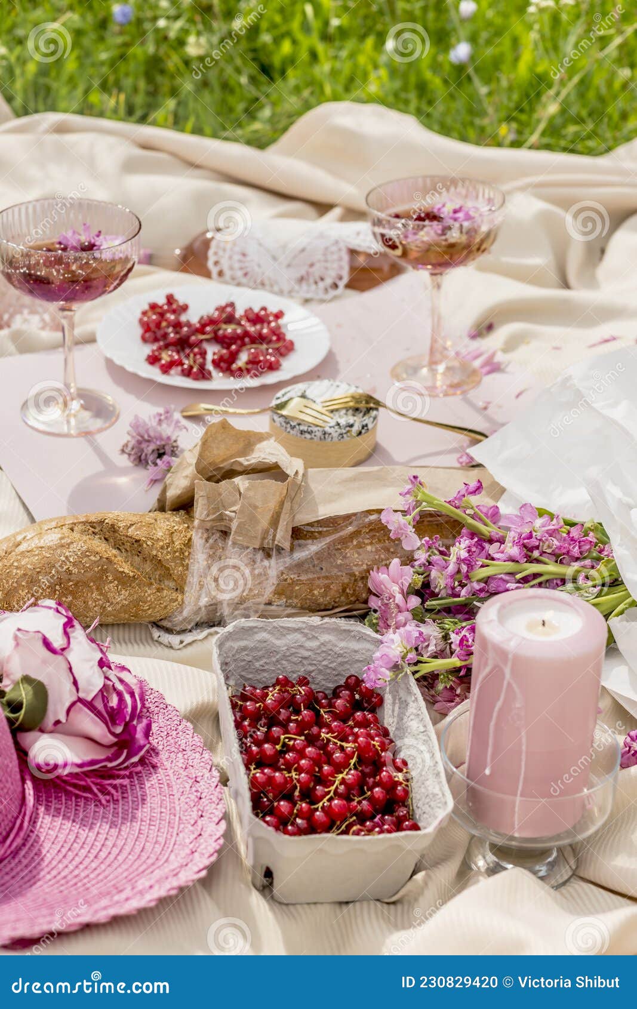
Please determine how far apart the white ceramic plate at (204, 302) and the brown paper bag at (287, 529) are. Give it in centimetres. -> around 34.8 centimetres
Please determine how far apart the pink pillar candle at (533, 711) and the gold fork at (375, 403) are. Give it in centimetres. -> around 34.5 centimetres
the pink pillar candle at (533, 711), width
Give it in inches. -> around 2.5 inches
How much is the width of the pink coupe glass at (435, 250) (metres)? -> around 0.081 metres
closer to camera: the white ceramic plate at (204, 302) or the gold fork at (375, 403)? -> the gold fork
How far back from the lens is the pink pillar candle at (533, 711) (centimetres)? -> around 85.3 centimetres
